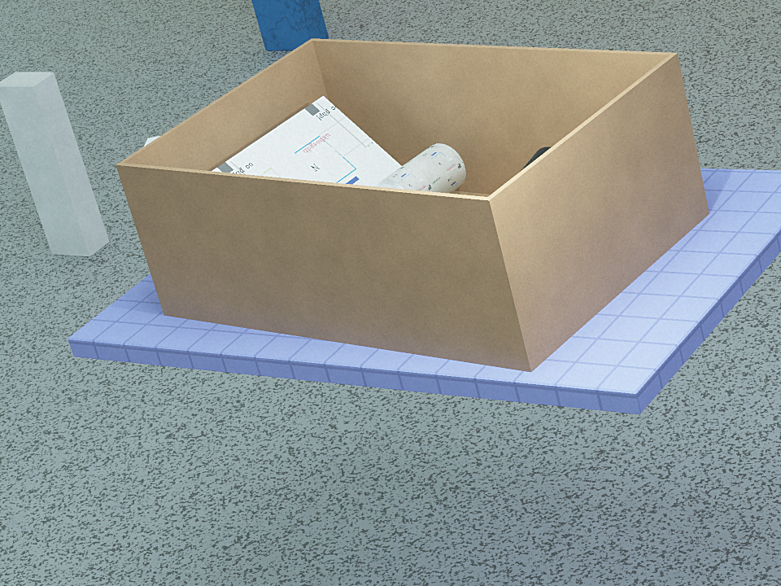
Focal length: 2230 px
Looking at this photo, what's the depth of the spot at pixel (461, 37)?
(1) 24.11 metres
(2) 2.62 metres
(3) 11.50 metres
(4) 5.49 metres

(4) 5.49 metres

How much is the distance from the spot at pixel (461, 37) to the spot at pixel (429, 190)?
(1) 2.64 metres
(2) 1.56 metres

(1) 2.64 metres

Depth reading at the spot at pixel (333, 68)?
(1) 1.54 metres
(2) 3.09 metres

(2) 3.09 metres

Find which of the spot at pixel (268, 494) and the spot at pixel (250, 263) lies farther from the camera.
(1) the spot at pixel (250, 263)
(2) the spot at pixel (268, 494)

(2) the spot at pixel (268, 494)

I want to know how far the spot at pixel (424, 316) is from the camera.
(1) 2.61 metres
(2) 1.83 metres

(1) 2.61 metres

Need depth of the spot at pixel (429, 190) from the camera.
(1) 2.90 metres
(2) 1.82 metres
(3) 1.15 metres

(1) 2.90 metres

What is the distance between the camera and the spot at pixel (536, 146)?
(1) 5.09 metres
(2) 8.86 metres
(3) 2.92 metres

(3) 2.92 metres

